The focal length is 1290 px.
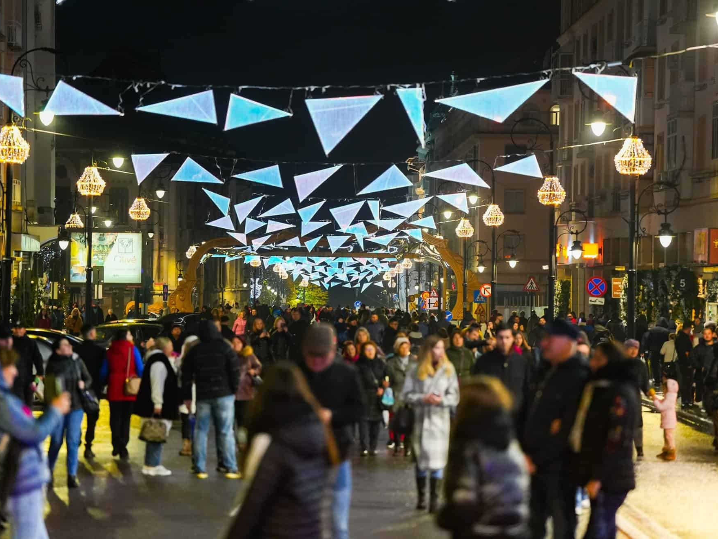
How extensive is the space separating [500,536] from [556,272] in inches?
2387

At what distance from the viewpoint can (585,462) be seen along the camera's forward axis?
27.1 ft

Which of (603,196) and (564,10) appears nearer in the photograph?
(603,196)

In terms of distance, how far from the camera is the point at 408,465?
16.1 metres

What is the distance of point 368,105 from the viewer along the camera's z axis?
21.9m

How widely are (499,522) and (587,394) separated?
301 cm

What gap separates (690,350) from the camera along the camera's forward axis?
977 inches

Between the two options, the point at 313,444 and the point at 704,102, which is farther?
the point at 704,102

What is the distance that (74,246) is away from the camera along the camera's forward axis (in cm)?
5957

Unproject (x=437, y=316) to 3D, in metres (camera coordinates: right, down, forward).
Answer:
(2.62, 1.58, 43.24)

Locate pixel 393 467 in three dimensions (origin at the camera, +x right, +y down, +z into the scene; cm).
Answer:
(42, 243, 1580)

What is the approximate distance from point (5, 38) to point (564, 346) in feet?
116

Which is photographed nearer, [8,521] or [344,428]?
[344,428]

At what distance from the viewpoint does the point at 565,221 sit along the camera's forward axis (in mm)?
61479

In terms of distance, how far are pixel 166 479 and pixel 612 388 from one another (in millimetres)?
7219

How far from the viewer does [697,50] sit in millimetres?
38602

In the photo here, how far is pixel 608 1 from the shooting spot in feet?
179

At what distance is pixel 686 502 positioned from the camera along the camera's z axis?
1301 centimetres

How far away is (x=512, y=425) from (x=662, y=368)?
2258 cm

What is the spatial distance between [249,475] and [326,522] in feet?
12.3

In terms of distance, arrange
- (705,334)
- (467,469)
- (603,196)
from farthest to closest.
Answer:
(603,196) → (705,334) → (467,469)

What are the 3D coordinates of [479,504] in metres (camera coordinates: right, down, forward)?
(0.51, 1.00, 5.48)

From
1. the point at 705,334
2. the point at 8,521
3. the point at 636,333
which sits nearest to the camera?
the point at 8,521
